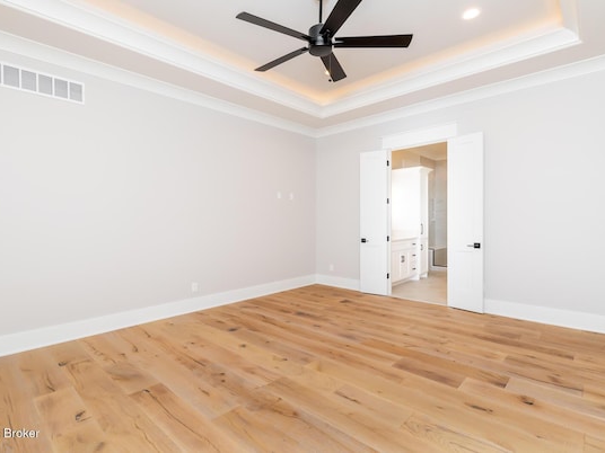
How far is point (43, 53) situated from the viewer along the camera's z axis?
3.08 meters

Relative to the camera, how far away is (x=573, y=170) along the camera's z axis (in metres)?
3.88

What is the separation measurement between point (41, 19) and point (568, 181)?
5.68 meters

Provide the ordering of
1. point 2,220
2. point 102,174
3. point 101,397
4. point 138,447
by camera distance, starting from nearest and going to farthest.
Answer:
point 138,447
point 101,397
point 2,220
point 102,174

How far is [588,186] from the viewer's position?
3.80 metres

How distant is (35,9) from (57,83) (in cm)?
76

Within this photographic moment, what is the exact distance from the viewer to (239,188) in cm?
497

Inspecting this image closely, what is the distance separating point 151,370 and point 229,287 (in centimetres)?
221

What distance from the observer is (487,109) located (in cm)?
445

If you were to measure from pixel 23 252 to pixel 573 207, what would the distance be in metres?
5.97

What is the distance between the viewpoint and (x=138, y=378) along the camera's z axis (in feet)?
8.17

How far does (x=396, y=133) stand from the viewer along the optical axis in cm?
524

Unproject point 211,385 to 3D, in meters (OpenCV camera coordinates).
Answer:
(-0.70, 1.23, 2.40)

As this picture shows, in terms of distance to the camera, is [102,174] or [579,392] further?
[102,174]

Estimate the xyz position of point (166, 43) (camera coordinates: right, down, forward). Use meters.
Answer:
(-1.50, -2.01, 3.40)

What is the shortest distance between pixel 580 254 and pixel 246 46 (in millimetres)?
4564

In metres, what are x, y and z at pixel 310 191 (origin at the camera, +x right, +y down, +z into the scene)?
(0.15, -0.70, 6.26)

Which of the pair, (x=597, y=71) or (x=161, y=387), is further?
(x=597, y=71)

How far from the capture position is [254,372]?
104 inches

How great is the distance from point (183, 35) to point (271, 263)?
11.5 feet

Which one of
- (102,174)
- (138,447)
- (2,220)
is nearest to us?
(138,447)

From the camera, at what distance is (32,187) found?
3030mm

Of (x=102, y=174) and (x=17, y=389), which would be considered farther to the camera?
(x=102, y=174)
